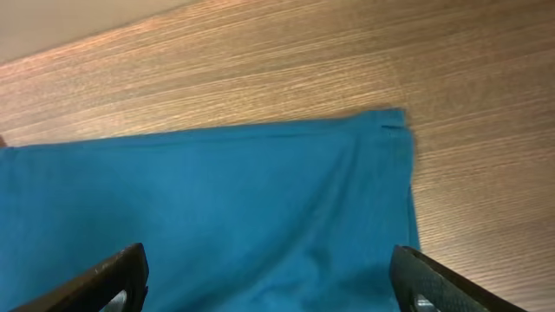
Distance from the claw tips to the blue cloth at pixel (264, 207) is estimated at 19.0 centimetres.
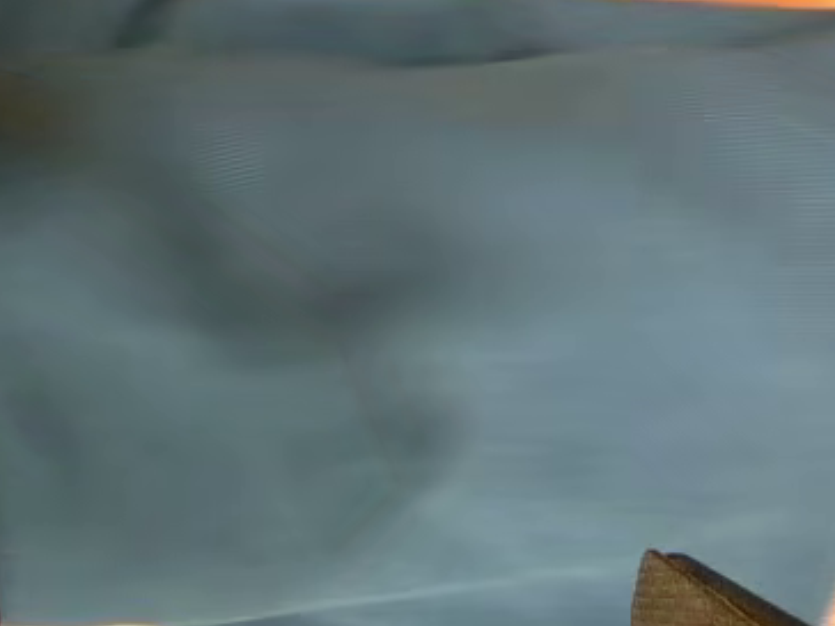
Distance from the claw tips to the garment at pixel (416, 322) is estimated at 10.3 centimetres.
